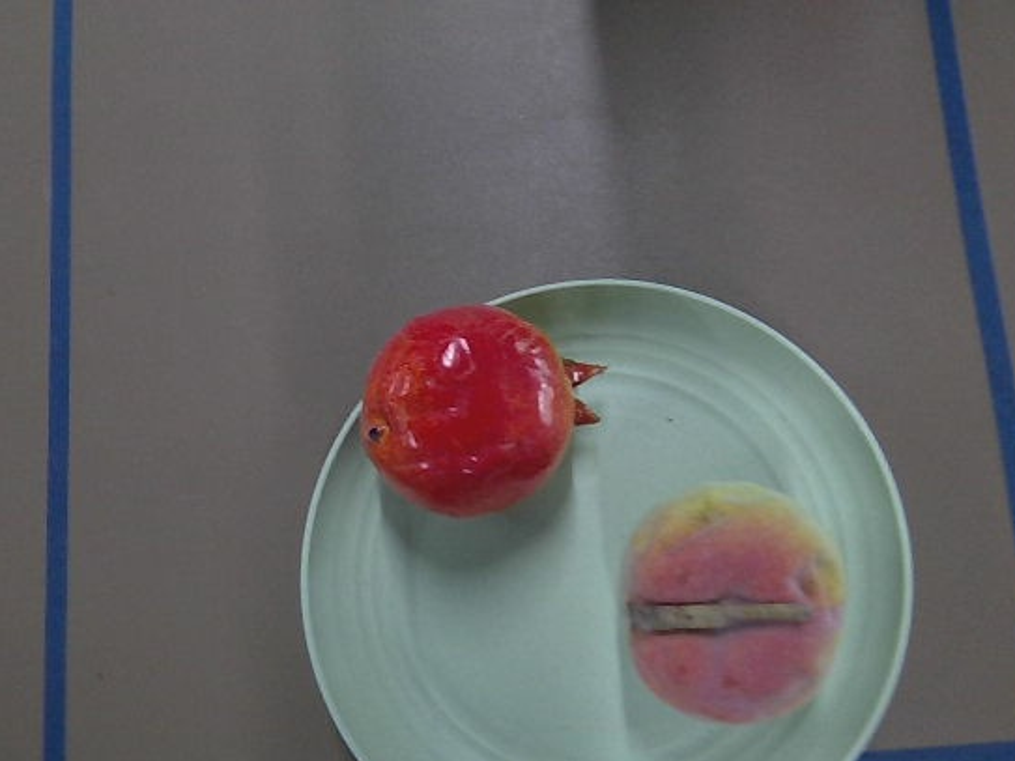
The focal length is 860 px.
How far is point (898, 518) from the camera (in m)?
0.31
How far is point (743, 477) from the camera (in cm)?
34.5
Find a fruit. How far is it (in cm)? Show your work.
Pixel: (471, 410)
Edges: (417, 502), (528, 322)
Apparent size = sqrt((528 - 417)^2 + (502 - 322)^2) = 211 px
Real size: about 7.5 cm
Depth = focal length * real size / apparent size = 860 * 7.5 / 211 = 30.6 cm
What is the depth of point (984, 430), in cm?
34.5
